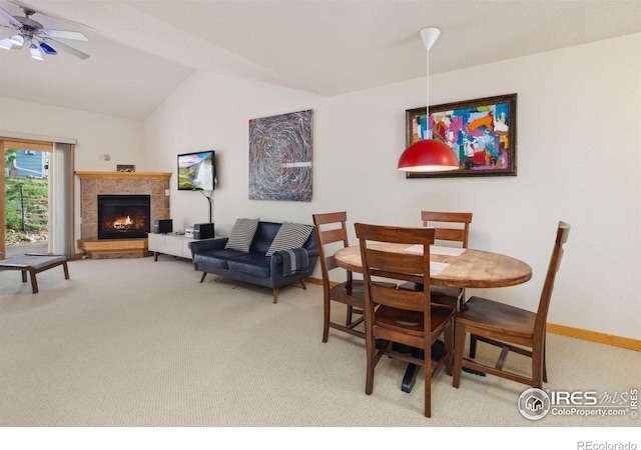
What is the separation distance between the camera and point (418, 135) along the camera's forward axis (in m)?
3.33

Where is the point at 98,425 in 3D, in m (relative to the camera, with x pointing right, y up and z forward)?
(-1.09, -0.99, 1.60)

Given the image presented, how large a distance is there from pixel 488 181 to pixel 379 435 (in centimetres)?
241

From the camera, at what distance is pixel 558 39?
8.22 feet

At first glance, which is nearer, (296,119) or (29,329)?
(29,329)

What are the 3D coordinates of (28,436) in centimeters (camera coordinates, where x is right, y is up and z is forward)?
(-136, -98, 151)

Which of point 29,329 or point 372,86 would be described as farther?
point 372,86

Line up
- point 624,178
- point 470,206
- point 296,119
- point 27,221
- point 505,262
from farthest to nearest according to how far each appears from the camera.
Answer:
point 27,221 → point 296,119 → point 470,206 → point 624,178 → point 505,262

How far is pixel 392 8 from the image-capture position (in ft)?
6.92

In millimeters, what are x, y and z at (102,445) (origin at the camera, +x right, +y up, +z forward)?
(-983, -997, 1471)

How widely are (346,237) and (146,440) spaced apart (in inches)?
76.3

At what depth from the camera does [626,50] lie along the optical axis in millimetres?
2461

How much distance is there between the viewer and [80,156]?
19.3 feet

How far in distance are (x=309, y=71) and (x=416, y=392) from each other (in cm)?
287

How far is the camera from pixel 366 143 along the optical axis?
3.73 meters

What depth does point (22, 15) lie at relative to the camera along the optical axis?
3662 mm

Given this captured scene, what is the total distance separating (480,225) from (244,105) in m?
3.69

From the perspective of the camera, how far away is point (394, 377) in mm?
2084

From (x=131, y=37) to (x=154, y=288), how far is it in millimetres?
2724

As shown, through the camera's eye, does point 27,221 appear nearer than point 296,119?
No

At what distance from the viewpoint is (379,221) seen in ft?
12.1

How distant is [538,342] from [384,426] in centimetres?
90

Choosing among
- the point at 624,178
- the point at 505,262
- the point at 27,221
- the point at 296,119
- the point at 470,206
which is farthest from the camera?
the point at 27,221
